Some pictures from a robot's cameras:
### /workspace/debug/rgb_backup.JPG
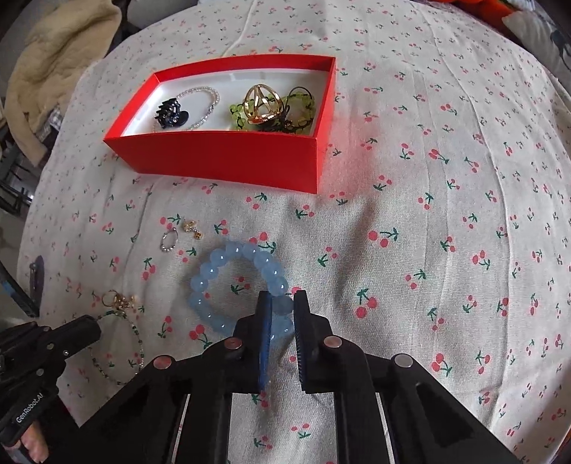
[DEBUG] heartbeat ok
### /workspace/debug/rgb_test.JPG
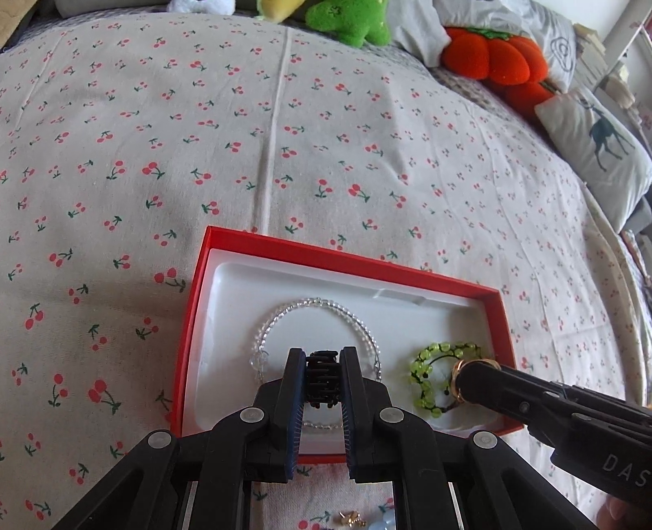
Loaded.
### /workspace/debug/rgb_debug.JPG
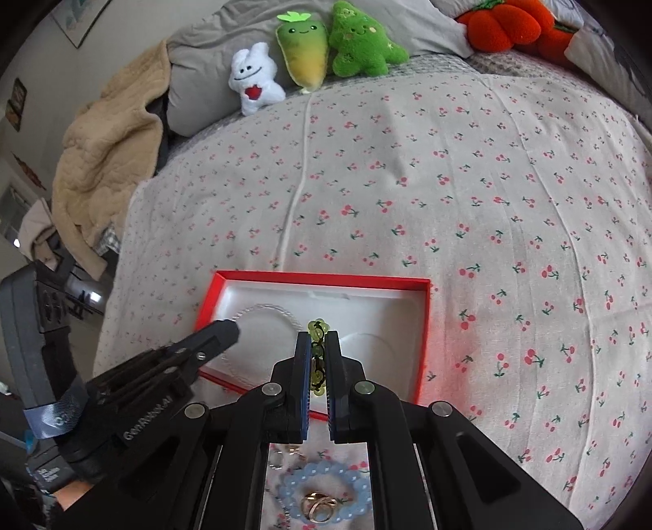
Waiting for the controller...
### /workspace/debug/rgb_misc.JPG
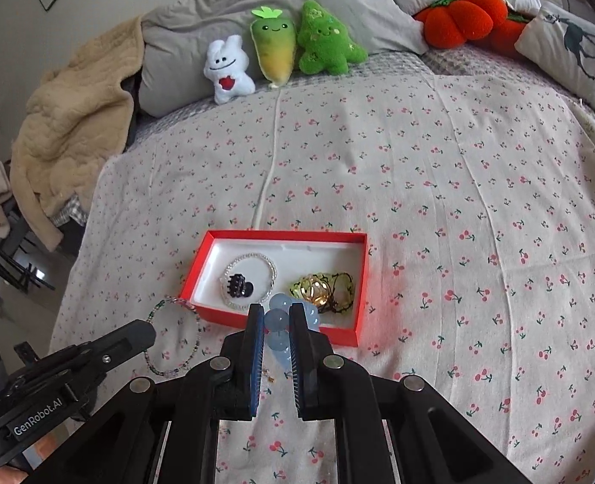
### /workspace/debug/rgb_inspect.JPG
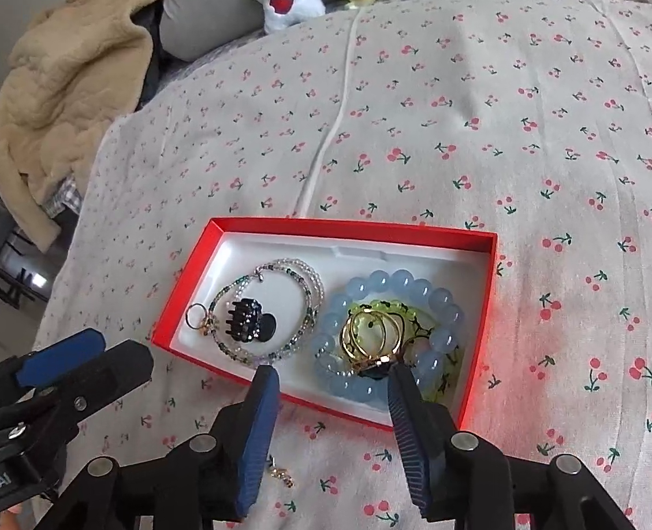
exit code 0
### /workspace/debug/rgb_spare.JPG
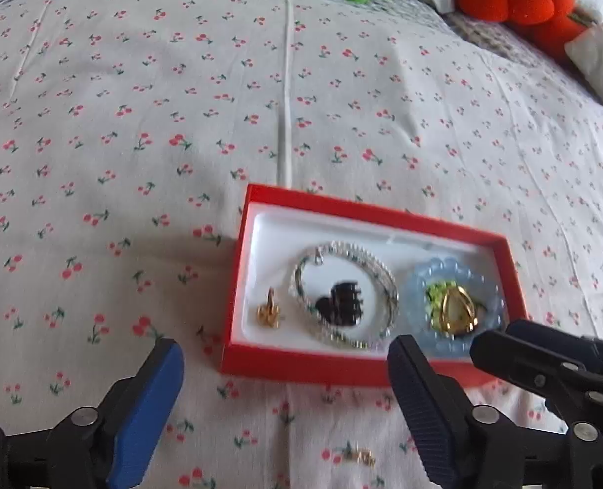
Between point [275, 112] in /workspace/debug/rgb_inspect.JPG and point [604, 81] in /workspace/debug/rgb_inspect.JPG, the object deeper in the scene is point [275, 112] in /workspace/debug/rgb_inspect.JPG.
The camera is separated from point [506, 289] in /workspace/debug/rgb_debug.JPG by 16.1 centimetres.
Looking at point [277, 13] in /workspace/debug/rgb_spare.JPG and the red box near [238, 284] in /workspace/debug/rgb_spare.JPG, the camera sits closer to the red box near [238, 284] in /workspace/debug/rgb_spare.JPG.
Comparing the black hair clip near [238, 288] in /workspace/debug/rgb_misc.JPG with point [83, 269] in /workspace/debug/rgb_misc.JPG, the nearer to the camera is the black hair clip near [238, 288] in /workspace/debug/rgb_misc.JPG.
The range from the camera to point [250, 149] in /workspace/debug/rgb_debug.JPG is 36.9 centimetres.
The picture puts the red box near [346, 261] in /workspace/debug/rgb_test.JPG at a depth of 14.4 centimetres.
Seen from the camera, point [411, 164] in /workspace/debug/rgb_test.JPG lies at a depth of 28.6 centimetres.
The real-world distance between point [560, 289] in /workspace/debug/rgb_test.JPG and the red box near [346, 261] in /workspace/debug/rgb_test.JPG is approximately 33.1 centimetres.
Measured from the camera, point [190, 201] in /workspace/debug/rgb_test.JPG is 18.1 centimetres away.
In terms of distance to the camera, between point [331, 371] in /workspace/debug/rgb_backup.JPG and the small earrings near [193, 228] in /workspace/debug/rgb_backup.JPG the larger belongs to the small earrings near [193, 228] in /workspace/debug/rgb_backup.JPG.
